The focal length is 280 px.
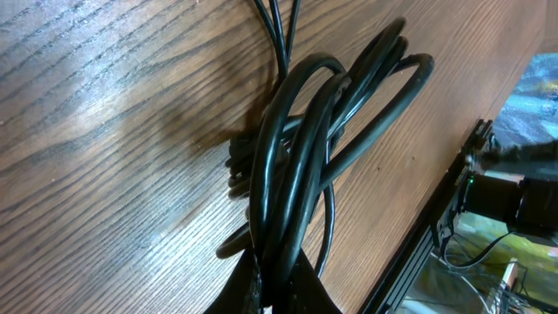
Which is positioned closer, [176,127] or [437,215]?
[176,127]

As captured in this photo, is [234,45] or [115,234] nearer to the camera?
[115,234]

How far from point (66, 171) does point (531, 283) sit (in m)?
1.83

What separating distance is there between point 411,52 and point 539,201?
25.6 centimetres

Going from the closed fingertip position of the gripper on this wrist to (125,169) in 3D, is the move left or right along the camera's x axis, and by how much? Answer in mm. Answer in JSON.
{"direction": "left", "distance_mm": 83}

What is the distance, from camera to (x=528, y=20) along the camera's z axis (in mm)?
592

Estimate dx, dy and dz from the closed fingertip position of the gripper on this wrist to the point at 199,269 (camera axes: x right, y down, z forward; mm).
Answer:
(-55, 44, 102)

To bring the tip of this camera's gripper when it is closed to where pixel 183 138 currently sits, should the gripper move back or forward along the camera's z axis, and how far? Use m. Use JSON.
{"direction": "forward", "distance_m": 0.076}

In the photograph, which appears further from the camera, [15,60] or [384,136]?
[384,136]

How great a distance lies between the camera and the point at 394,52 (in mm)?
118

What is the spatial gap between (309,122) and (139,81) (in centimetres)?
10.8

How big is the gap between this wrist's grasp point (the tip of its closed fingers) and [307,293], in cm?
3.4

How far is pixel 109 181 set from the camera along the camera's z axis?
0.493 feet

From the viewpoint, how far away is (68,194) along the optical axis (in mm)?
140

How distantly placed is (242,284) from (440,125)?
16.89 inches

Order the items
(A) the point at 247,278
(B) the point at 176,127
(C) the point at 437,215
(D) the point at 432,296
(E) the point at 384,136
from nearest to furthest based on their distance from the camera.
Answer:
(A) the point at 247,278, (B) the point at 176,127, (E) the point at 384,136, (C) the point at 437,215, (D) the point at 432,296

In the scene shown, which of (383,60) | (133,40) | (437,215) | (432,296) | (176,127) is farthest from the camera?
(432,296)

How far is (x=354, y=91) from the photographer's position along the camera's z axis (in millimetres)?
109

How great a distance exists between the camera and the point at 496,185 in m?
0.41

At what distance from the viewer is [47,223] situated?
0.14 m

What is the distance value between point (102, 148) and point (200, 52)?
2.98 inches

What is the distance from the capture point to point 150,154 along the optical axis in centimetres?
16.1

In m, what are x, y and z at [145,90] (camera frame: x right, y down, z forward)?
(-0.073, -0.036, 0.152)

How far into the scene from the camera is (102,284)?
15.8cm

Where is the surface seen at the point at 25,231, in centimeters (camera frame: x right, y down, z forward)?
(-12.0, 3.5, 13.2)

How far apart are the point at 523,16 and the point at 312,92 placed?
0.61 meters

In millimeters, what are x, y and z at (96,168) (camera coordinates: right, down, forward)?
(-95, 6, 145)
